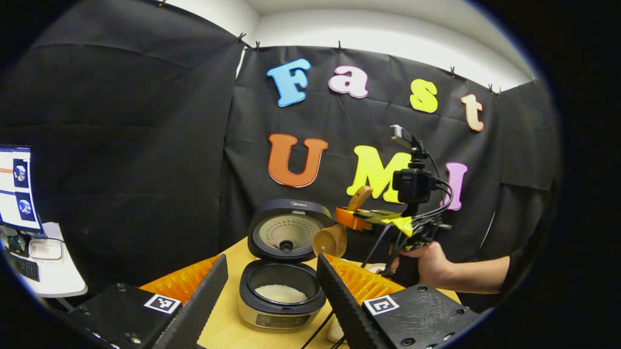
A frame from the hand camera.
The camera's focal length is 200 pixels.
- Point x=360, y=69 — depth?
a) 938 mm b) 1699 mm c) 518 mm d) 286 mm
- a
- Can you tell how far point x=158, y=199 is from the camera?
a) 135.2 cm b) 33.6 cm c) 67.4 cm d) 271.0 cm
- c
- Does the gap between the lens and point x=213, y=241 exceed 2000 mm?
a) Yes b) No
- b
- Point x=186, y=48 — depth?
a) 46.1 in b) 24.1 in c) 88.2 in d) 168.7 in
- b
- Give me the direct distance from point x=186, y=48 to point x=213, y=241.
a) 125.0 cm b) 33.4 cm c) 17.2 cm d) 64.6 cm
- a
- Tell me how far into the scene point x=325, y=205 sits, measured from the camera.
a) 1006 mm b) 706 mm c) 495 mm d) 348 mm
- a
